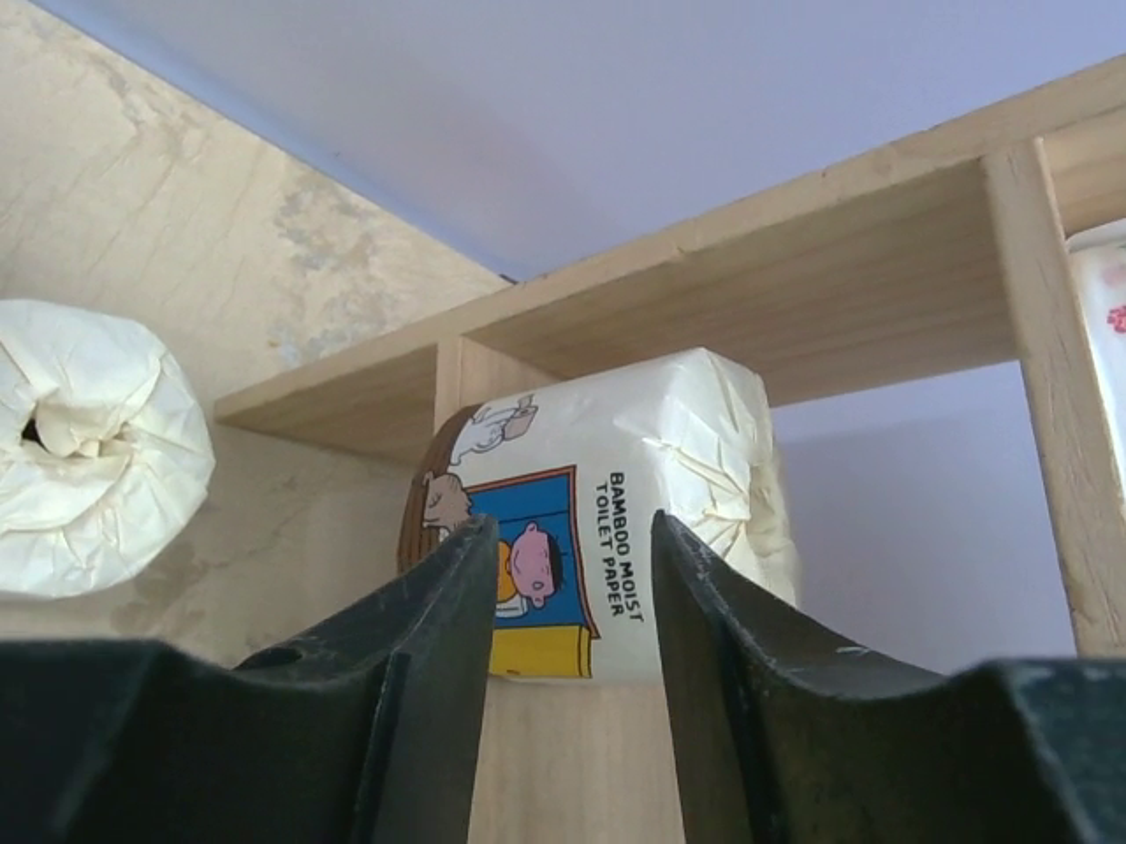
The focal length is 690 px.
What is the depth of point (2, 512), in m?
0.239
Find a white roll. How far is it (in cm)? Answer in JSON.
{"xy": [108, 458], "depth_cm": 27.0}
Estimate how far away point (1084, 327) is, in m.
0.166
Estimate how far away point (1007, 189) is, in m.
0.182
